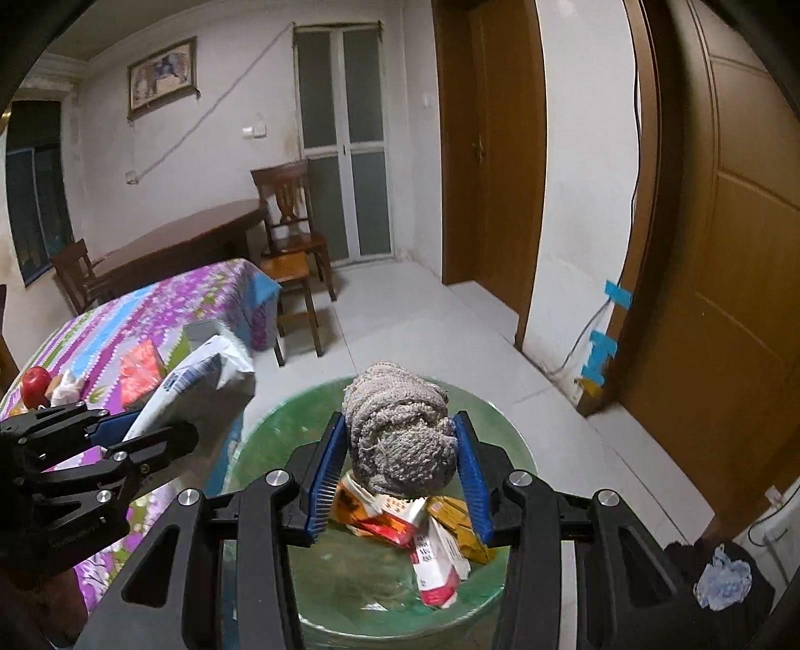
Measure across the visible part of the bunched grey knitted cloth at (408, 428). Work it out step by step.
Physical size ≈ 3.7 cm
Edge pixels: (350, 438), (451, 422)
Size in the image = √((451 - 350)² + (438 - 422)²) = 102 px
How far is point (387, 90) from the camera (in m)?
1.765
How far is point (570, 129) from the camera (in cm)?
76.6
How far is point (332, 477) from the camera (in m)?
0.094
